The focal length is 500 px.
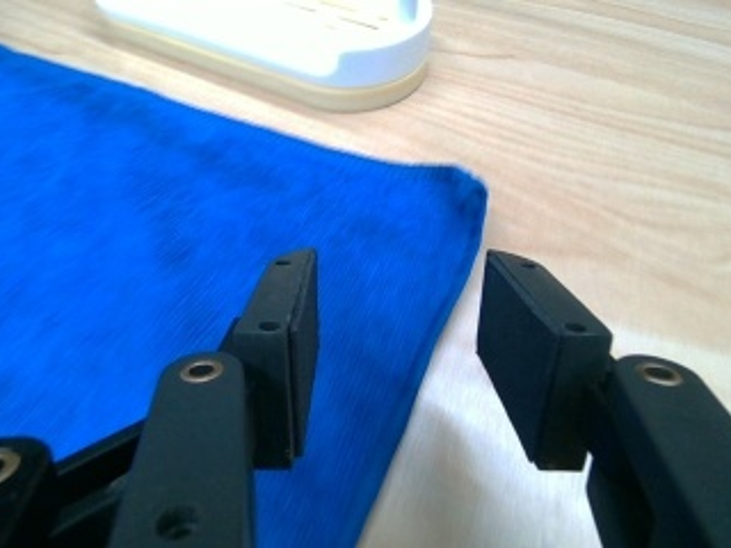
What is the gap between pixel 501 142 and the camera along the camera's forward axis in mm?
188

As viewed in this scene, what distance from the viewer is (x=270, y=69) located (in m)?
0.197

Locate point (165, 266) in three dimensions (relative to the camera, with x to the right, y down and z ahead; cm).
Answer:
(-6.2, -0.3, 15.4)

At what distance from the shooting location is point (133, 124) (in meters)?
0.193

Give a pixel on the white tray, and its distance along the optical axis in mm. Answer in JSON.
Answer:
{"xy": [277, 35], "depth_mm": 202}

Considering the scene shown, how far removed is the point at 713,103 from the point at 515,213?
108 millimetres

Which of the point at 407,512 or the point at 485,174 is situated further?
the point at 485,174

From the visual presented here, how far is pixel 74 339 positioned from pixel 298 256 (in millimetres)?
80

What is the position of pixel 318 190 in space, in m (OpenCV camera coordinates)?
(-0.016, -0.029, 0.172)

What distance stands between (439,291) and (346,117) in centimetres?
8.8

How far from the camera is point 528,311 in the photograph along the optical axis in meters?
0.083

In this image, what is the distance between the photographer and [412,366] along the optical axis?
0.135 metres

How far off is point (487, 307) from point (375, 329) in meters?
0.045

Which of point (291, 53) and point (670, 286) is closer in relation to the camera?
point (670, 286)

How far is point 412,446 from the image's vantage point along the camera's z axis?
0.123 meters

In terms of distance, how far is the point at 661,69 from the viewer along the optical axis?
0.703 feet

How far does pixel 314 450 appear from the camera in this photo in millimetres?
122

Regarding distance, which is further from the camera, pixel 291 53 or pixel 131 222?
pixel 291 53
